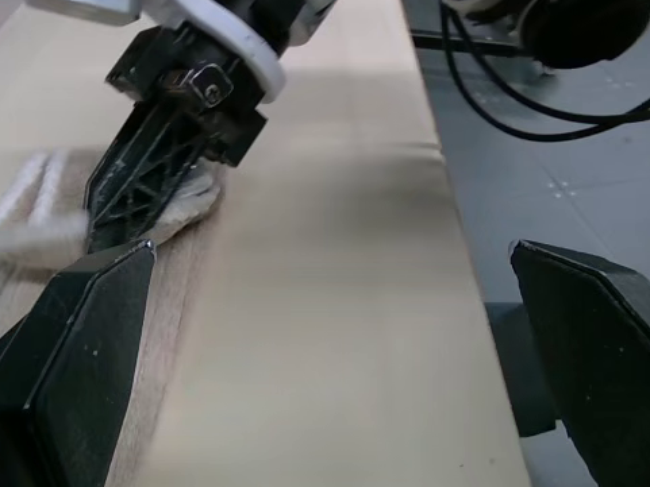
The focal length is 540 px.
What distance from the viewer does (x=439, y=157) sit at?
1.124ft

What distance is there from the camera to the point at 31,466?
6.0cm

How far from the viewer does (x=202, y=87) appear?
217 millimetres

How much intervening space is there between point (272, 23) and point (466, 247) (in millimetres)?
152

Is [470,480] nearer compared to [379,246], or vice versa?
[470,480]

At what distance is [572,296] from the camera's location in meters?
0.084

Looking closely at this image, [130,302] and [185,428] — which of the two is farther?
[185,428]

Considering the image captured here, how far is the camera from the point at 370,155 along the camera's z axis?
34.1 cm

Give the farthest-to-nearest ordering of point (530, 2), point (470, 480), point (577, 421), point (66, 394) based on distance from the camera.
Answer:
point (530, 2) > point (470, 480) > point (577, 421) > point (66, 394)

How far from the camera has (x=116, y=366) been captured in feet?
0.264

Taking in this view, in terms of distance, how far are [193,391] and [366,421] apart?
74 mm

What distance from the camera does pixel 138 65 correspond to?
0.216m

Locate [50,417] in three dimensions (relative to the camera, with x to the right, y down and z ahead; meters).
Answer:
(-0.032, 0.020, 0.059)

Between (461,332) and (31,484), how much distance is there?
0.217 meters

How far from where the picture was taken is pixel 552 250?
0.306 ft

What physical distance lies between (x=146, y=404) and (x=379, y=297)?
0.118 metres

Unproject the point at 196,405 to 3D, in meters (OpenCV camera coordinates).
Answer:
(-0.054, 0.068, 0.221)

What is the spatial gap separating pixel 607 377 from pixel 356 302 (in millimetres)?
186

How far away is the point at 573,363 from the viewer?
85 millimetres

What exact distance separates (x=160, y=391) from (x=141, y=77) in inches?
5.28

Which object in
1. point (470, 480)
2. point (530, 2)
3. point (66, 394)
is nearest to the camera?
point (66, 394)

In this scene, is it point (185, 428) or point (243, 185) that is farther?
point (243, 185)

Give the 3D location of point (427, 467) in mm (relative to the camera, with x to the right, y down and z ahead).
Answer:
(40, 88, 211)
